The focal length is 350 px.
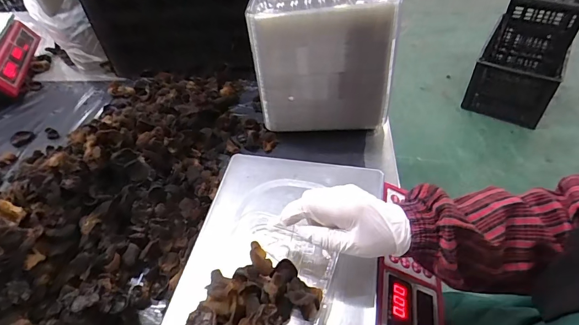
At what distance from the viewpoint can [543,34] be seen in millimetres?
1775

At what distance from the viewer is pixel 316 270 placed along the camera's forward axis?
1.319 ft

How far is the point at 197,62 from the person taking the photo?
36.36 inches

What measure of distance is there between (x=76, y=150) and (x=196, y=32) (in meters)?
0.425

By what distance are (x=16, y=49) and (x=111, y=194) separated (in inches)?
27.08

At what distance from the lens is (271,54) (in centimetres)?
57.8

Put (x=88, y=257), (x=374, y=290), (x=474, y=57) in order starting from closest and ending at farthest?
1. (x=374, y=290)
2. (x=88, y=257)
3. (x=474, y=57)

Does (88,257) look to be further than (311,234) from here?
Yes

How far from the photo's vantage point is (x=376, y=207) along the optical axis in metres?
0.341

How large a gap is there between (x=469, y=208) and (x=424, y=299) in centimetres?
14.1

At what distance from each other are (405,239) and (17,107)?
0.968 m

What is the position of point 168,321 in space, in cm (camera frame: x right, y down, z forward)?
(-13.4, 17.6, 39.7)

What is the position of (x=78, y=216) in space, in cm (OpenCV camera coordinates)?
(-32.4, 8.3, 54.7)

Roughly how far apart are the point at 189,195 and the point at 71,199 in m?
0.179

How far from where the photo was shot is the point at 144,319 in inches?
19.41

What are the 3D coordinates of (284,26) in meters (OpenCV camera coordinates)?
(-0.008, -0.214, 0.551)

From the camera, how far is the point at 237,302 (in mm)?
364

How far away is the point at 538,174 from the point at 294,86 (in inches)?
62.93

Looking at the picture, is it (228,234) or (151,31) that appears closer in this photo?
(228,234)

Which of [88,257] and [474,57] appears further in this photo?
[474,57]

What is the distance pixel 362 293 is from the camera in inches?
15.06

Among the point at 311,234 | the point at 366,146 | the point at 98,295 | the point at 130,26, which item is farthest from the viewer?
the point at 130,26

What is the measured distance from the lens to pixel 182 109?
701 mm
